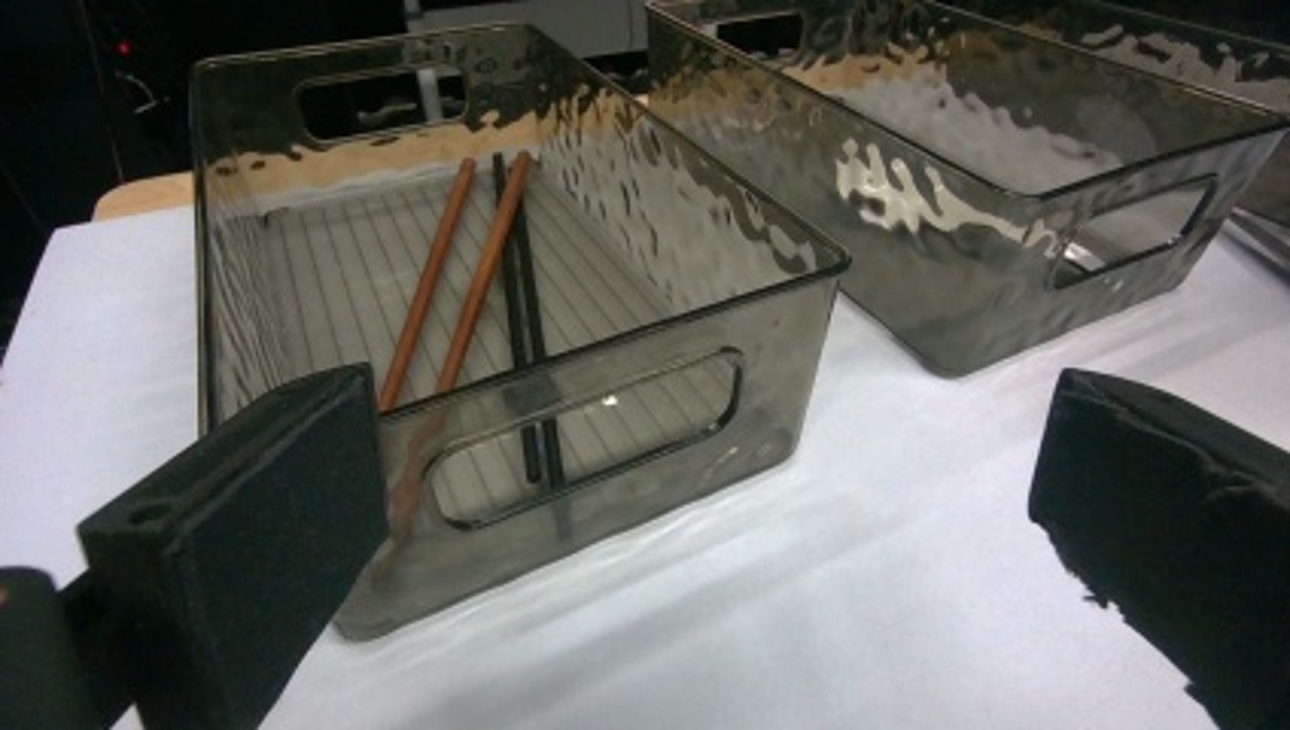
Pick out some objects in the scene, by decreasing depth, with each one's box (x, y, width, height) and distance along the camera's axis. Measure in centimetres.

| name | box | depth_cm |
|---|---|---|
| clear gray plastic bin | [952, 0, 338, 225] | 33.9 |
| brown chopstick | [435, 152, 97, 240] | 32.5 |
| brown chopstick | [377, 158, 98, 253] | 30.0 |
| clear gray plastic bin | [195, 24, 654, 615] | 26.9 |
| black chopstick | [493, 155, 76, 380] | 21.6 |
| clear gray plastic bin | [648, 0, 639, 374] | 20.4 |

